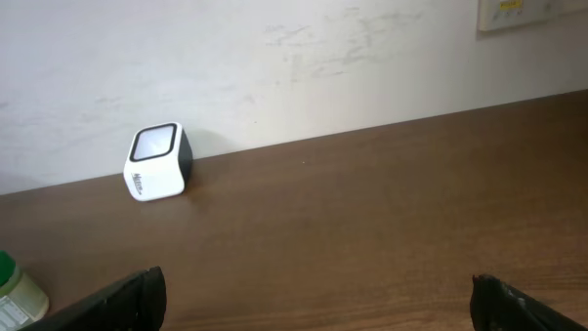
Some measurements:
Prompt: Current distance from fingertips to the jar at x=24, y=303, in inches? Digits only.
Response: 14.4

